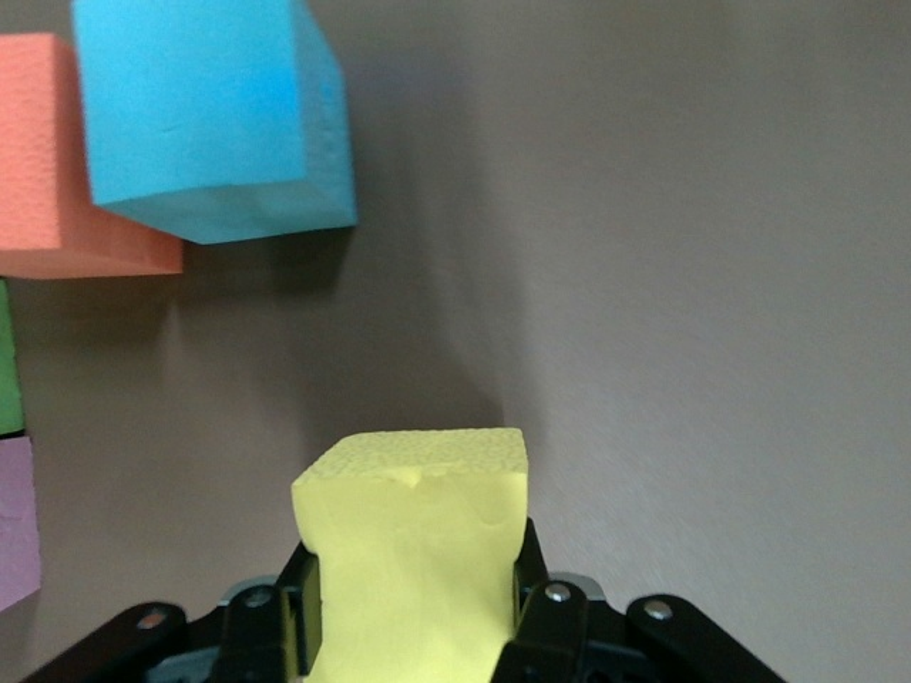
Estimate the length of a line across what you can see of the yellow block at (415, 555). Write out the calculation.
Physical size ~ 4.9 cm
Endpoints: (319, 555), (517, 555)
Apparent size = 517 - 319 = 198 px
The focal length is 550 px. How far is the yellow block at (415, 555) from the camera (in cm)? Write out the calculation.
Depth = focal length * physical size / apparent size = 550 * 4.9 / 198 = 13.6 cm
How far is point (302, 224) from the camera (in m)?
0.198
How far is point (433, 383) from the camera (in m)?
0.207
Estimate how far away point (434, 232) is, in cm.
20.7
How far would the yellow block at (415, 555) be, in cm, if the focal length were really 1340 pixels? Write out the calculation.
Depth = focal length * physical size / apparent size = 1340 * 4.9 / 198 = 33.2 cm
